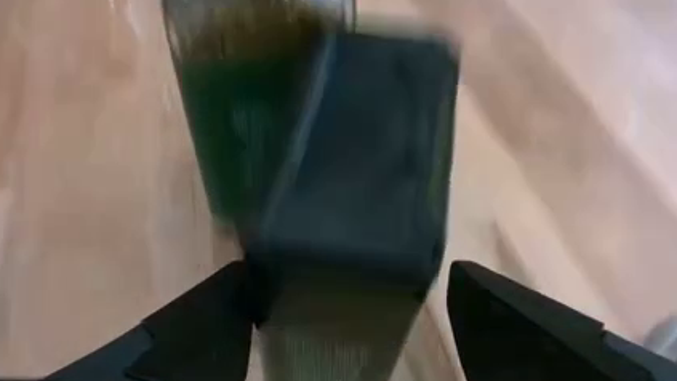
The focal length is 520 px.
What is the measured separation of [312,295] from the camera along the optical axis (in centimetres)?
9.0

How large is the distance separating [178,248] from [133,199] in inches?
1.08

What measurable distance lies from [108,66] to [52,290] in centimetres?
10.8

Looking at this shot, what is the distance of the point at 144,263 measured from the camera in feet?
0.53

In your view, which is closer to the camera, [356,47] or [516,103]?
[356,47]

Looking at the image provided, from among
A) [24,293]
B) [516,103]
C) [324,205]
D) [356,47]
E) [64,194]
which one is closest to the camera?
[324,205]

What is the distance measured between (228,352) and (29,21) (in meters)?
0.23

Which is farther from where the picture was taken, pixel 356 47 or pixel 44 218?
pixel 44 218

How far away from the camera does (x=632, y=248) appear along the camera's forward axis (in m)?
0.17

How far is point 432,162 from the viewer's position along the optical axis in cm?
9.3

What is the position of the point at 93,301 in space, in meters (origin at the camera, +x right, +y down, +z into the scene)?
(-0.075, 0.034, 0.151)

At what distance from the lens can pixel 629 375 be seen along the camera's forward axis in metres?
0.06

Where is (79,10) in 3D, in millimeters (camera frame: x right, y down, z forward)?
(-126, -88, 242)

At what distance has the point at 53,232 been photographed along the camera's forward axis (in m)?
0.17

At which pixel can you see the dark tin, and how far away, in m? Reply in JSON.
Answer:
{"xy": [357, 168], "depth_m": 0.092}

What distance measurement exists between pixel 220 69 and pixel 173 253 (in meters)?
0.07

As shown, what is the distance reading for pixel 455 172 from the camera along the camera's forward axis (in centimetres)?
19.2

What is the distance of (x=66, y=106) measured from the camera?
20.2 centimetres
